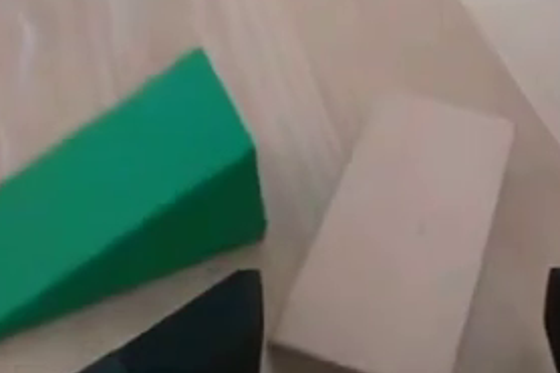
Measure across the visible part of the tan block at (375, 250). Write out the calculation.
Real size ~ 2.8 cm
Opposite edges: (316, 235), (478, 277)
Apparent size = sqrt((478 - 316)**2 + (277 - 235)**2) = 167 px
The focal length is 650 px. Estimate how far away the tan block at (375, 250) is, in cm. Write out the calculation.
Distance = focal length * real size / apparent size = 650 * 2.8 / 167 = 10.9 cm
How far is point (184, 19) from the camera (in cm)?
17.1
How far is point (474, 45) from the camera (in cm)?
16.5
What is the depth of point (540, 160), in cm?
14.2
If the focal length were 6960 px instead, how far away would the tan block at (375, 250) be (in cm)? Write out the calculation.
Distance = focal length * real size / apparent size = 6960 * 2.8 / 167 = 116.7 cm
